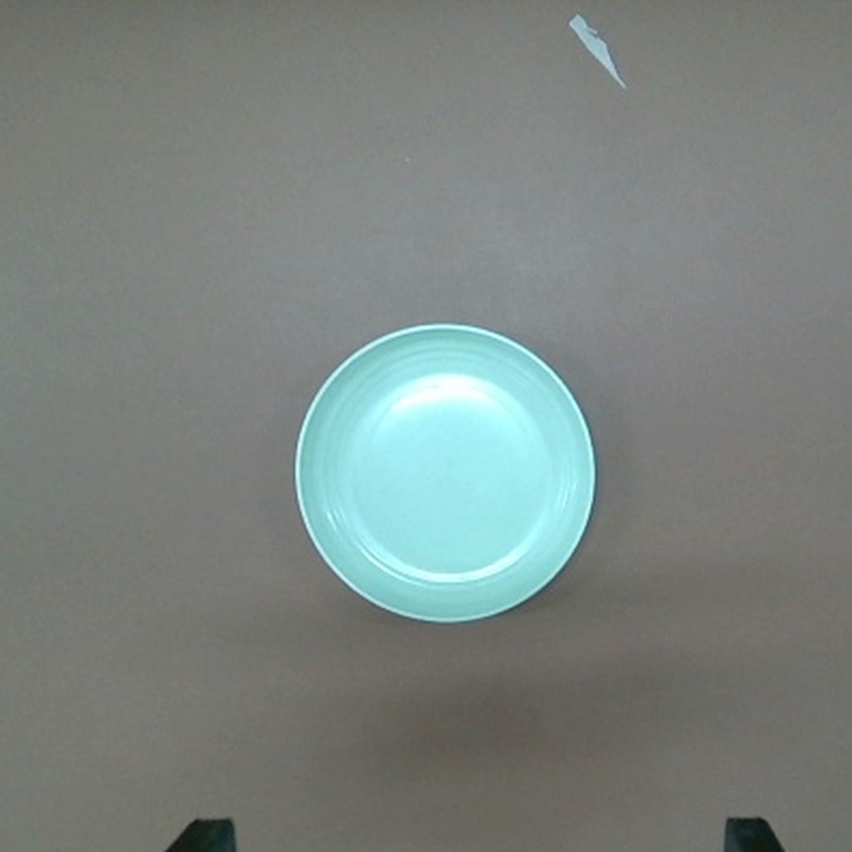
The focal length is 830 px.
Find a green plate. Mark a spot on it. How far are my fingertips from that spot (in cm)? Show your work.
Where the fingertips would meet: at (483, 836), depth ≈ 16.4 cm
Green plate: at (446, 461), depth ≈ 56.7 cm
Forward = object depth - fingertip depth = 56.7 - 16.4 = 40.3 cm
Right of the fingertips ≈ -5.0 cm
Down from the fingertips ≈ -10.4 cm
Distance = √(forward² + right² + down²) = √(40.3² + (-5.0)² + (-10.4)²) = 41.9 cm
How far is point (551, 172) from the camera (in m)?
0.549
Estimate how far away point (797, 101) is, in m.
0.547
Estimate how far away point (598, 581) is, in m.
0.588
